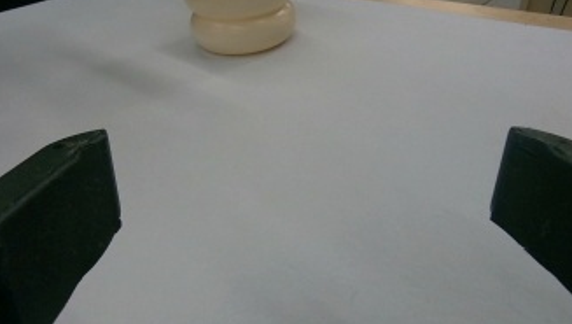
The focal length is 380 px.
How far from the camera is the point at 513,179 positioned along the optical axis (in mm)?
85

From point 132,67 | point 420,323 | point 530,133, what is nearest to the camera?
point 530,133

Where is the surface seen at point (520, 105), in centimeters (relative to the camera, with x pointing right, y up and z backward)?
(15.2, 3.6, -24.7)

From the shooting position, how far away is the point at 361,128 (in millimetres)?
241

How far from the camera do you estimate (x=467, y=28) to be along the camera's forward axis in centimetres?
35.4

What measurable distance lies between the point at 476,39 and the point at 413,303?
27.4 centimetres

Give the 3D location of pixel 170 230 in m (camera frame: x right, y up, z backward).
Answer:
(-0.057, -0.033, -0.186)

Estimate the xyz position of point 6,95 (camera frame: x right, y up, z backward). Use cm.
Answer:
(-24.1, 5.7, -31.7)

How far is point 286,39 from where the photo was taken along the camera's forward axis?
1.204 ft

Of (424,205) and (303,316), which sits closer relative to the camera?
(303,316)

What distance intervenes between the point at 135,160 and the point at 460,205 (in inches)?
7.27

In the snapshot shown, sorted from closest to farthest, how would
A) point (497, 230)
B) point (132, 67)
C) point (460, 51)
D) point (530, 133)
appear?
point (530, 133)
point (497, 230)
point (460, 51)
point (132, 67)

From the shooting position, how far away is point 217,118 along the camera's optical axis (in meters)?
0.263

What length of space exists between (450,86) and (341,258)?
0.171 m

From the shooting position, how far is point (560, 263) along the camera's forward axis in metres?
0.076

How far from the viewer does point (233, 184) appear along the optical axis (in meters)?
0.209

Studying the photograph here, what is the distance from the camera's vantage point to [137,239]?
0.601 ft

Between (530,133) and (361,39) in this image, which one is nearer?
(530,133)

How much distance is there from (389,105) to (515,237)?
0.182 meters

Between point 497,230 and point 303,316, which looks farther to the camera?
point 497,230

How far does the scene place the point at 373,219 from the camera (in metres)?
0.182

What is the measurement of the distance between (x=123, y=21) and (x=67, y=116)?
22.1 centimetres

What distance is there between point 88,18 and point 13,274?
0.510 metres
